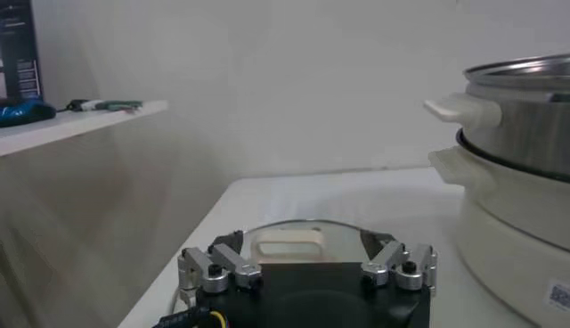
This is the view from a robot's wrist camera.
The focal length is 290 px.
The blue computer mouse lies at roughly 0.402 metres from the camera.
